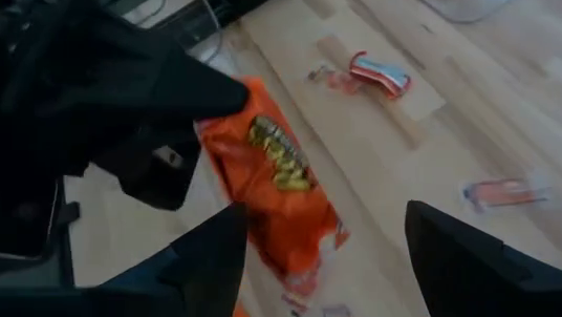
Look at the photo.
Length of the straight line joining the spot at [338, 138] and the spot at [482, 257], in millimetres? Roughly is fine. Write numbers in words. Answer: Three hundred twenty-one millimetres
Let me check the distance from the spot at [17, 48] to the spot at [158, 202]. Give it in millimetres. Roughly is fine. Write numbers in words. Answer: One hundred twelve millimetres
Which has the larger distance to the camera, the spot at [204, 181] or the spot at [437, 164]? Answer: The spot at [204, 181]
I wonder if the spot at [482, 257] is further away from the camera than the spot at [158, 202]. True or false? Answer: False
From where this photo was taken, how far away is the spot at [338, 138], in millimetres? Roughly is fine. Write numbers in words. Answer: Three hundred eighty-three millimetres
